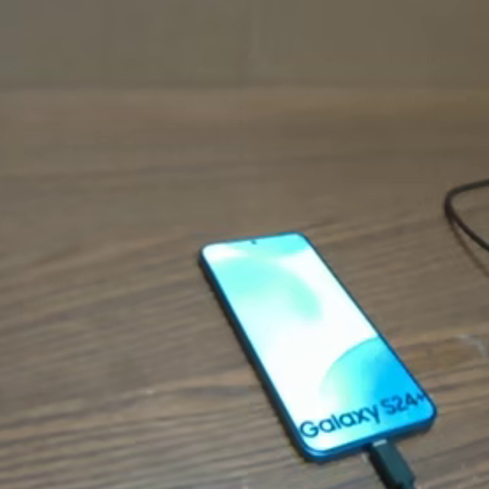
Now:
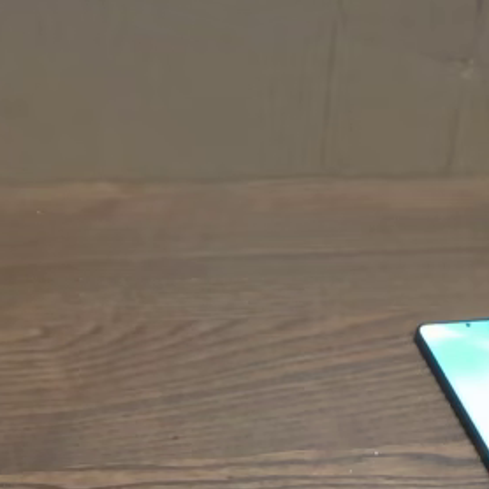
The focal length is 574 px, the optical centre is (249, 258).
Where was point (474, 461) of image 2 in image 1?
[253, 388]
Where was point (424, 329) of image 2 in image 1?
[208, 251]
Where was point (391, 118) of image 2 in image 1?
[179, 20]
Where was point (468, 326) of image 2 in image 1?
[254, 244]
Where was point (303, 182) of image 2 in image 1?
[83, 91]
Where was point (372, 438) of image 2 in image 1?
[146, 377]
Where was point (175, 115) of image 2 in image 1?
out of view
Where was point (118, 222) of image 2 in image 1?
out of view
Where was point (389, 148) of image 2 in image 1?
[179, 54]
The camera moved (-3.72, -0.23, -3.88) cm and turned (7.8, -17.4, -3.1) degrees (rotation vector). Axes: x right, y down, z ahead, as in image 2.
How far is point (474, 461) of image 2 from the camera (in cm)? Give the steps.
Same point in image 1: (253, 388)
Lens distortion: small
Corrected for the turn = (253, 388) rotated by (-7.8, 17.4, 3.1) degrees = (427, 488)
Shift in x = 427 - 474 = -47 px
Pixels from centre = 427 - 249 = 178 px
Depth = (focal length * move right - pixels from centre * move ahead) / shift = (574 * (-3.72) - 178 * (-3.88)) / (-47) = (-2135.28 - (-690.64)) / (-47) = -1444.64 / (-47) = 30.7 cm
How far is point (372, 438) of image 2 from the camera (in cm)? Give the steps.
Same point in image 1: (146, 377)
Lens distortion: small
Corrected for the turn = (146, 377) rotated by (-7.8, 17.4, 3.1) degrees = (313, 459)
Shift in x = 313 - 372 = -59 px
Pixels from centre = 313 - 249 = 64 px
Depth = (focal length * move right - pixels from centre * move ahead) / shift = (574 * (-3.72) - 64 * (-3.88)) / (-59) = (-2135.28 - (-248.32)) / (-59) = -1886.96 / (-59) = 32.0 cm
